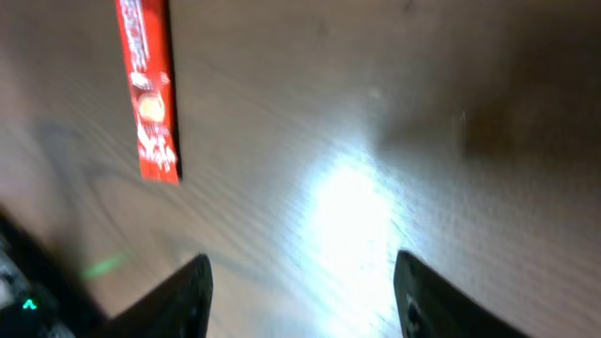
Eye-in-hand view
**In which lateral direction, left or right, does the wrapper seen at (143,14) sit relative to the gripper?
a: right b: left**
b

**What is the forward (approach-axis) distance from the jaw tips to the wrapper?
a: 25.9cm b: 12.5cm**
b

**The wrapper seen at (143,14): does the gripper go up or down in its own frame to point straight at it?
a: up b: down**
a

